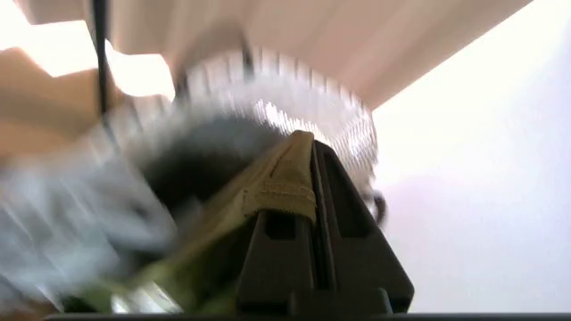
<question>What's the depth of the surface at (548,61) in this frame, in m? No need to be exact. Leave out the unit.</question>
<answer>0.54</answer>
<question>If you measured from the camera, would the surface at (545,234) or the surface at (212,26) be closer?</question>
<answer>surface at (545,234)</answer>
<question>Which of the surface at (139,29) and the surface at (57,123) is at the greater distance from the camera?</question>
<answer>surface at (139,29)</answer>
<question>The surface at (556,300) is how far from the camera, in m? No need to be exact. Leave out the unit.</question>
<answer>0.48</answer>
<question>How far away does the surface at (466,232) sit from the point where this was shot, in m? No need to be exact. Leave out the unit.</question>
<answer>0.62</answer>
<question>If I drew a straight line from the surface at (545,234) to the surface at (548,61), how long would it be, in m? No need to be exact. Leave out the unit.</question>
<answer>0.32</answer>
